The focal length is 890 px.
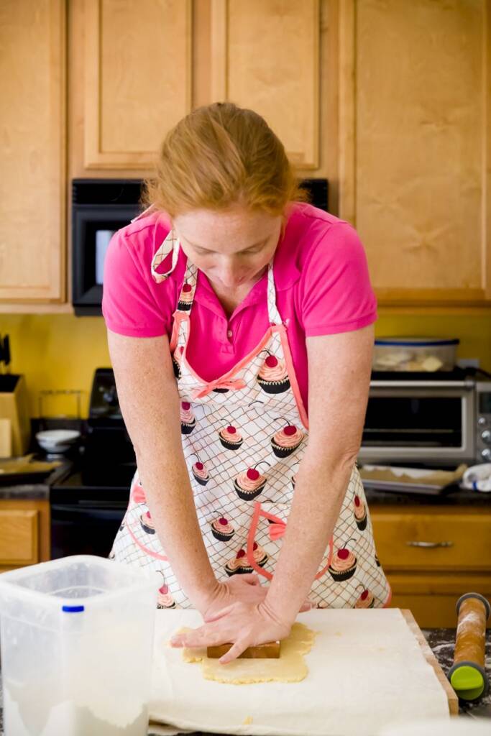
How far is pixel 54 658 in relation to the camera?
0.86 metres

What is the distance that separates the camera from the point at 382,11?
2621 mm

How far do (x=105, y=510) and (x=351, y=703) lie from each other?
1495 millimetres

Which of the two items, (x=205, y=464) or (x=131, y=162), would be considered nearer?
(x=205, y=464)

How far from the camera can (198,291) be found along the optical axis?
4.38 feet

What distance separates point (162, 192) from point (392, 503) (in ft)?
5.01

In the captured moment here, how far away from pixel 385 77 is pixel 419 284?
617 mm

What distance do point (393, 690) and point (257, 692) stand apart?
0.54ft

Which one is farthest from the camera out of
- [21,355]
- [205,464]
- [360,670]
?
[21,355]

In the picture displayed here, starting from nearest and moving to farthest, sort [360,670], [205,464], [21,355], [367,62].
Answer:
[360,670]
[205,464]
[367,62]
[21,355]

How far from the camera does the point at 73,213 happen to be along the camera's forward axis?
104 inches

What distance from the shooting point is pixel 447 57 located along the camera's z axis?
2.62 m

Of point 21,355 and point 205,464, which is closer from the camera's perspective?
point 205,464

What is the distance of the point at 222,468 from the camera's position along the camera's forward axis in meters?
1.48

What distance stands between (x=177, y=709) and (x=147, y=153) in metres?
1.95

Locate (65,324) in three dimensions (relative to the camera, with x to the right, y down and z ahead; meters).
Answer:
(-0.63, -0.15, 3.11)

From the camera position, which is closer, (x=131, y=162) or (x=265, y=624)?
(x=265, y=624)

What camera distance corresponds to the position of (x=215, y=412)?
1454 mm

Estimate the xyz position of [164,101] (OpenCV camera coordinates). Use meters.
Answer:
(-0.24, -0.79, 2.64)

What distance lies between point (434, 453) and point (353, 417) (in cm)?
149

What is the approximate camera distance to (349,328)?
48.5 inches

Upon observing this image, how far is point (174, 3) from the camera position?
2.63 m

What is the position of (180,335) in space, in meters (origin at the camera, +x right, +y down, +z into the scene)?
(-0.10, -0.05, 1.34)
